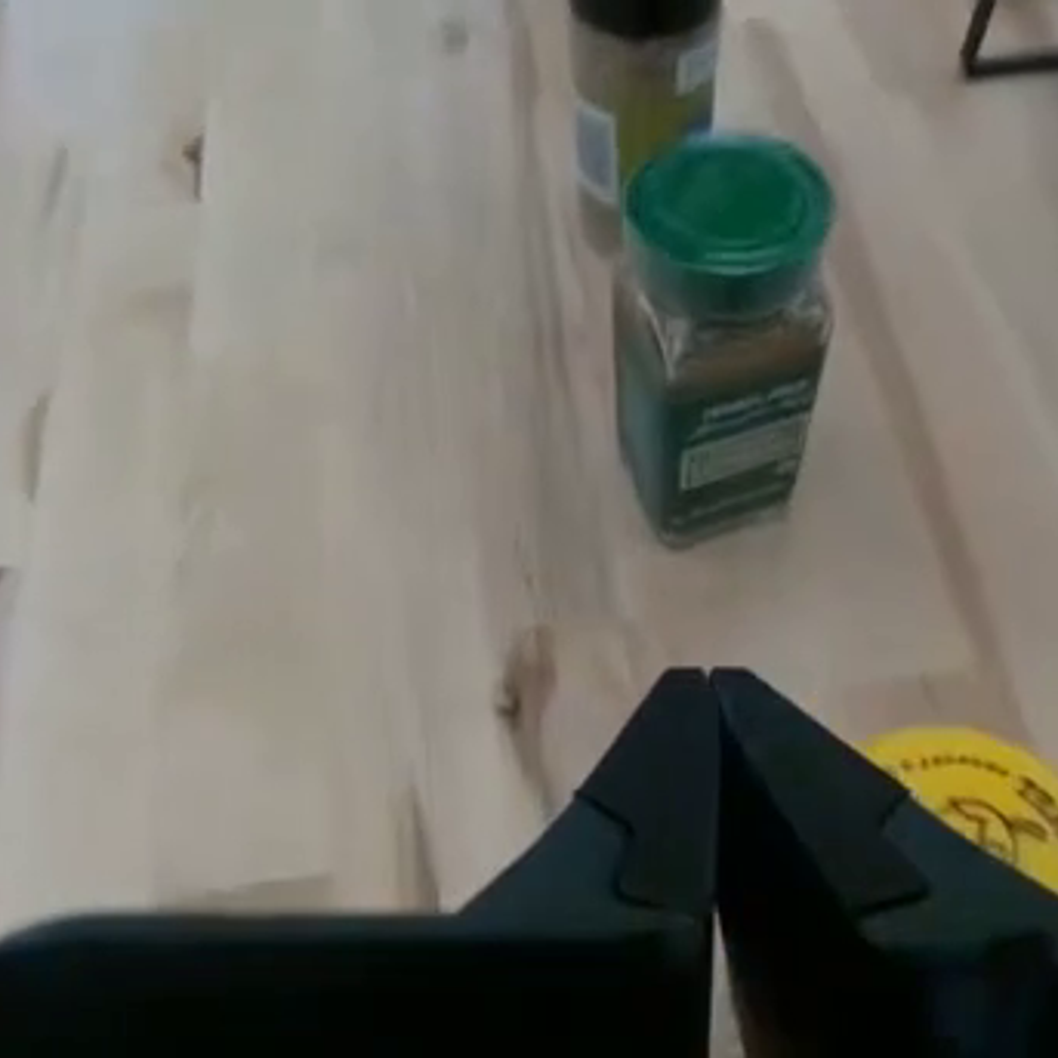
Suppose a hand passes sideways just in front of the lens, blocking the green jar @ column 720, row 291 later than the yellow lid. From which side, left or right, did it enter?

right

Which way should I push the green jar to get it closer to the yellow lid: right or left, from the camera's view?

right

